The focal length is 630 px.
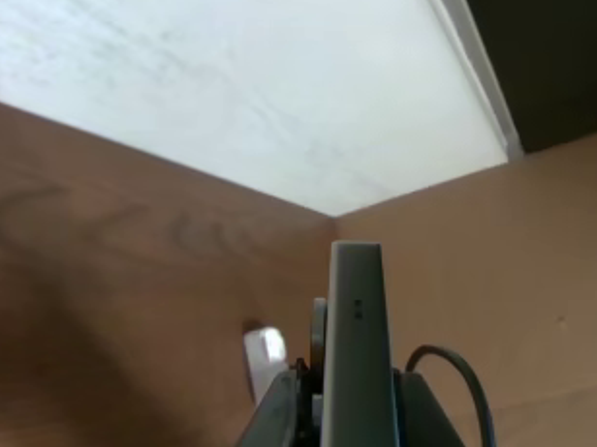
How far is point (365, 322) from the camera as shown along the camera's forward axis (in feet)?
0.304

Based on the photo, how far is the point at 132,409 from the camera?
595 millimetres

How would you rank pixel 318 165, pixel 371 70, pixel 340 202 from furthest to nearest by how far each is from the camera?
pixel 340 202 > pixel 318 165 > pixel 371 70

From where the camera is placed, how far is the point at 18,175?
0.550 metres

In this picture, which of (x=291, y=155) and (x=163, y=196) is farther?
(x=291, y=155)

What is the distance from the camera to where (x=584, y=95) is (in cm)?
107.5

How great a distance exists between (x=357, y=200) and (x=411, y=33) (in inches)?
23.69

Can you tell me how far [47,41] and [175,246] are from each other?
300 millimetres

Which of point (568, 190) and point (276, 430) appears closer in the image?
point (276, 430)

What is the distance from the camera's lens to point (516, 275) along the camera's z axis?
108.7 cm

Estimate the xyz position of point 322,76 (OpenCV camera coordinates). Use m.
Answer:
(0.025, -0.149, 0.630)

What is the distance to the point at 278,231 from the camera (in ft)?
3.272

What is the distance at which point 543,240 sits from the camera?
1.074 meters

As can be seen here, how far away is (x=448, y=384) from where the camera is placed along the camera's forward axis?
3.640 feet

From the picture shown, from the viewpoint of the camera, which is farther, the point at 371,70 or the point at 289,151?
the point at 289,151

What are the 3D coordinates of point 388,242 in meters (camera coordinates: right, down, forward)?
(0.176, 0.036, 1.211)

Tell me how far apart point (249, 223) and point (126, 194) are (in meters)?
0.262

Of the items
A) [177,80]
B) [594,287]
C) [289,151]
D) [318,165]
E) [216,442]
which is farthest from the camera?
[594,287]

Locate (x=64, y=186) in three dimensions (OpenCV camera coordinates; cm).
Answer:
(-21.0, -3.5, 59.7)

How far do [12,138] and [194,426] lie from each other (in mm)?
331

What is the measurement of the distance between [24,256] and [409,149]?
577 millimetres

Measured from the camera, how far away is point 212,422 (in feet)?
2.296

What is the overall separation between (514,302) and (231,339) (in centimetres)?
54.9
